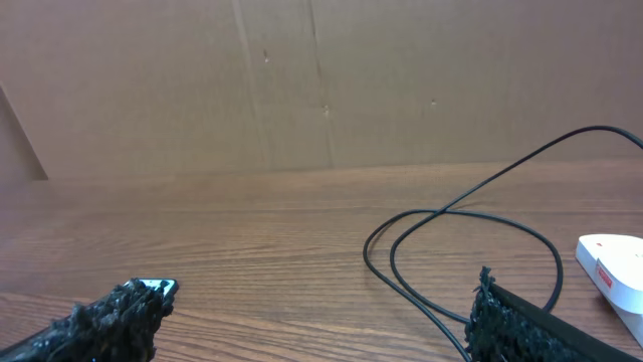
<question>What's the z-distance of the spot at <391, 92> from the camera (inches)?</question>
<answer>approximately 22.6 in</answer>
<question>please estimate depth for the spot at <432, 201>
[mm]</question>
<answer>approximately 486 mm</answer>
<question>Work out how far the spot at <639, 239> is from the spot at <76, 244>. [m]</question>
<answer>approximately 0.753 m</answer>
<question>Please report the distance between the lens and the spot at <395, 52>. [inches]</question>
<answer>approximately 21.5 in</answer>
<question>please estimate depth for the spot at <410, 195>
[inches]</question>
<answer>approximately 20.3 in</answer>
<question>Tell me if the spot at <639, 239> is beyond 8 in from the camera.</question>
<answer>yep</answer>
